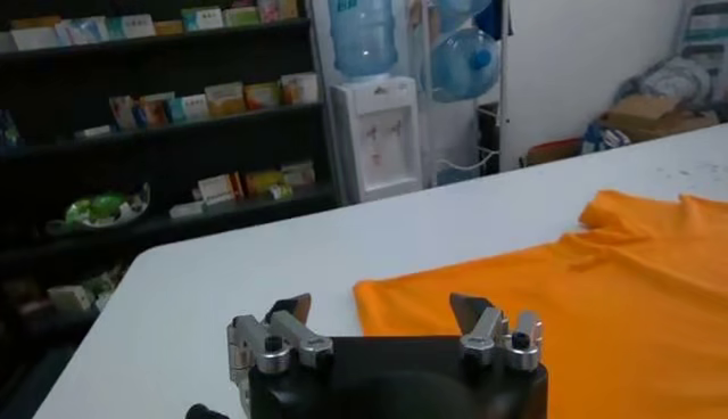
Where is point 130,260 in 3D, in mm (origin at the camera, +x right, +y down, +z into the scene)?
(-1113, 212, 1771)

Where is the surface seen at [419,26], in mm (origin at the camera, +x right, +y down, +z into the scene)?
(216, -743, 1476)

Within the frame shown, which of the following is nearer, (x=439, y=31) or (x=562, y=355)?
(x=562, y=355)

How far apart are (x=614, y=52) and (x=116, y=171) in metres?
2.607

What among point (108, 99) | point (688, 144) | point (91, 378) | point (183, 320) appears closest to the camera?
point (91, 378)

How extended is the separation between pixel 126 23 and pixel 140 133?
38.6 cm

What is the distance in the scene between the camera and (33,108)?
1.475m

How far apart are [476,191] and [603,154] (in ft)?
0.942

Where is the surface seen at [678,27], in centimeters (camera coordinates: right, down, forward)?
(177.8, -105.9, 210.8)

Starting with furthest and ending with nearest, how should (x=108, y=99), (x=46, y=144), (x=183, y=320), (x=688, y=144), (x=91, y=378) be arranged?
(x=108, y=99), (x=46, y=144), (x=688, y=144), (x=183, y=320), (x=91, y=378)

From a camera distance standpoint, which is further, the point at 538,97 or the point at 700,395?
the point at 538,97

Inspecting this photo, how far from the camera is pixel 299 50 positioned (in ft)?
5.377

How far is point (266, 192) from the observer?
171.0 cm

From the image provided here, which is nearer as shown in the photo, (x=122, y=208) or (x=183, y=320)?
(x=183, y=320)

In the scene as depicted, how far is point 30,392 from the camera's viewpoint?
54.46 inches

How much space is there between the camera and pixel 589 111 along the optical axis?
2.170m

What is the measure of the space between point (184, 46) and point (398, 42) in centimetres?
89.3

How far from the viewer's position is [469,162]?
81.17 inches

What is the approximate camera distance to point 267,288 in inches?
17.62

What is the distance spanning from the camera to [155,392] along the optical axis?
32.6 cm

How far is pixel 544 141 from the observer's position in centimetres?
217.7

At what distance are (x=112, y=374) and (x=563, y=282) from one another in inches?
17.91

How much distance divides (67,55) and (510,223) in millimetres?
1526
